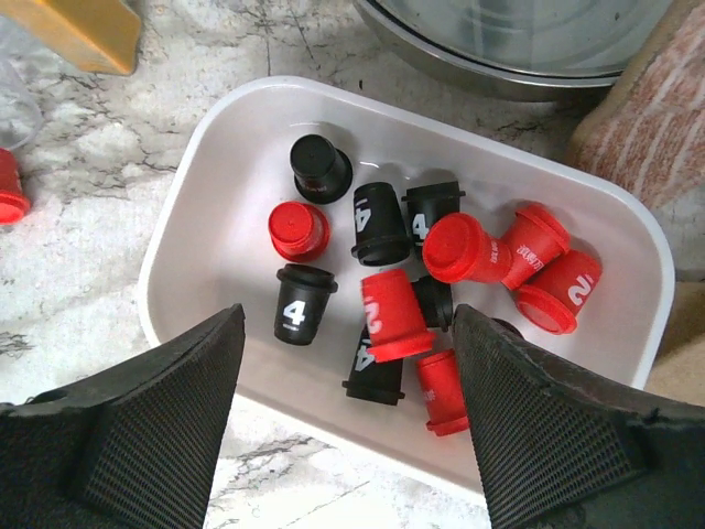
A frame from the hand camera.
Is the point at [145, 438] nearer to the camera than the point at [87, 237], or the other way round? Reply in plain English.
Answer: Between the point at [87, 237] and the point at [145, 438], the one more in the foreground is the point at [145, 438].
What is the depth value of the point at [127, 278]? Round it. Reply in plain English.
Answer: The depth of the point at [127, 278] is 0.29m.
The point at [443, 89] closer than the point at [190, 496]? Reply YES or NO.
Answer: NO.
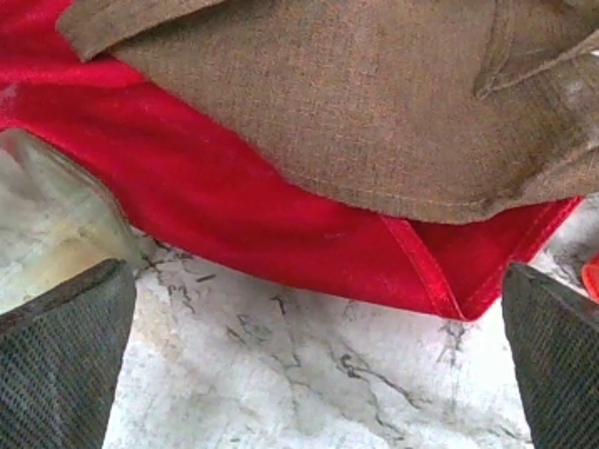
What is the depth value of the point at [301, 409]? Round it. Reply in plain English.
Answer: The depth of the point at [301, 409] is 0.22m.
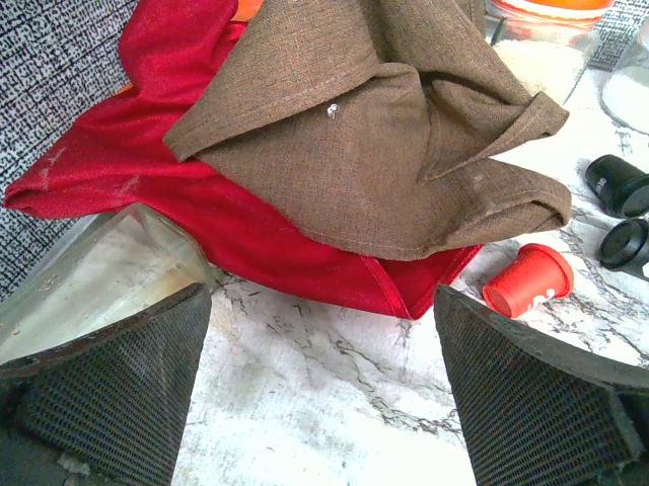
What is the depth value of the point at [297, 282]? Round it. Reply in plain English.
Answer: The depth of the point at [297, 282] is 0.22m.
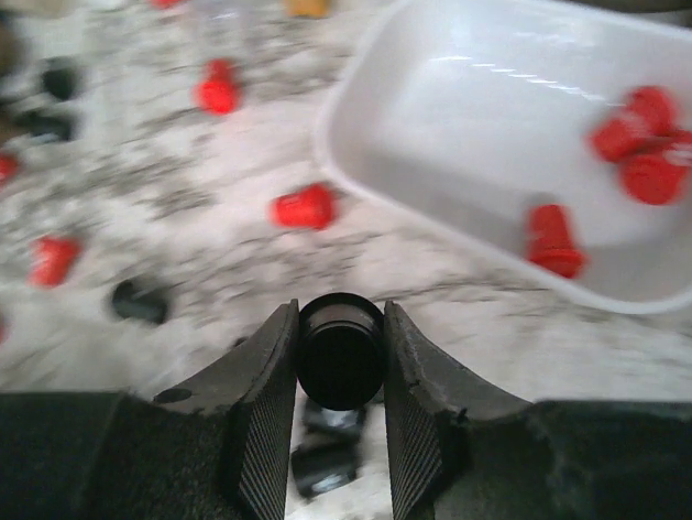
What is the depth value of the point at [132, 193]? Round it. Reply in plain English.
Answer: The depth of the point at [132, 193] is 0.42m.
